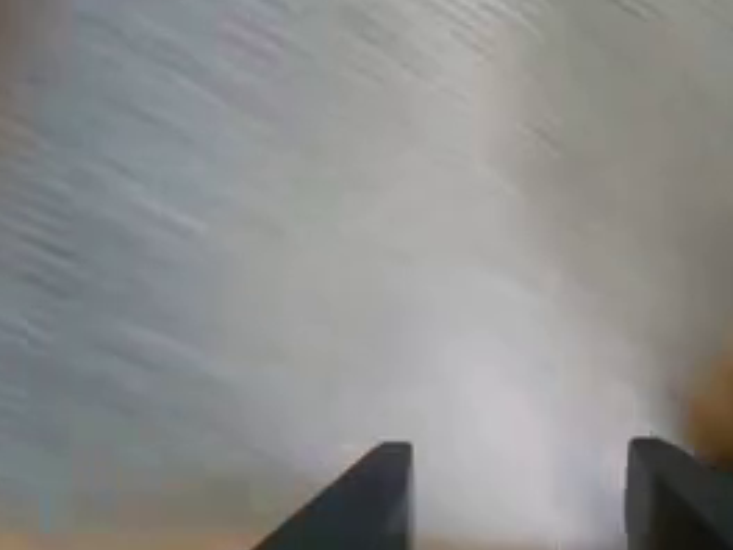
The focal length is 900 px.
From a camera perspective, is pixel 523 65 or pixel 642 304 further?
pixel 642 304

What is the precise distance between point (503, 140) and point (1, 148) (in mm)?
80

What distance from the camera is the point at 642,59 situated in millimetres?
161

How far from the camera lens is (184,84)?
0.133 metres

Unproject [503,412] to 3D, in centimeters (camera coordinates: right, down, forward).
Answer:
(2.8, 2.8, 18.2)

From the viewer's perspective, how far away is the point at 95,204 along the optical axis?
13.4 centimetres

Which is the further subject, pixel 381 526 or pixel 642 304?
pixel 642 304

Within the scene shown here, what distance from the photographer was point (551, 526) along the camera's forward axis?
7.93 inches

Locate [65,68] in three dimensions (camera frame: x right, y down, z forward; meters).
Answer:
(-0.040, -0.028, 0.126)

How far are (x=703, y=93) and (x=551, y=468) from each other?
0.085m

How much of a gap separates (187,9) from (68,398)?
0.062m

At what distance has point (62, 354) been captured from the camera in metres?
0.141

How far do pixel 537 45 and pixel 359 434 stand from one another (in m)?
0.077

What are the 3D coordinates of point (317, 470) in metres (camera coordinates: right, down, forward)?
(-0.009, 0.037, 0.169)

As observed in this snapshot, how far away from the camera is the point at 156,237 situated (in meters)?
0.140

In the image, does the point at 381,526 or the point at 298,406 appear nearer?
the point at 381,526

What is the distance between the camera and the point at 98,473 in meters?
0.151

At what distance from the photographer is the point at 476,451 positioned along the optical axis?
183 mm

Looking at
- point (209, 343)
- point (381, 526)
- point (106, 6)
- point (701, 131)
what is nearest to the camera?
point (381, 526)

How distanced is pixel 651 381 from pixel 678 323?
1.5 centimetres

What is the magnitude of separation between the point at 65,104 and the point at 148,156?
13mm

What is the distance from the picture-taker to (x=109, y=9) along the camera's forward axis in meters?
0.125

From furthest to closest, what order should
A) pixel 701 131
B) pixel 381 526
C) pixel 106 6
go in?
pixel 701 131 > pixel 106 6 > pixel 381 526
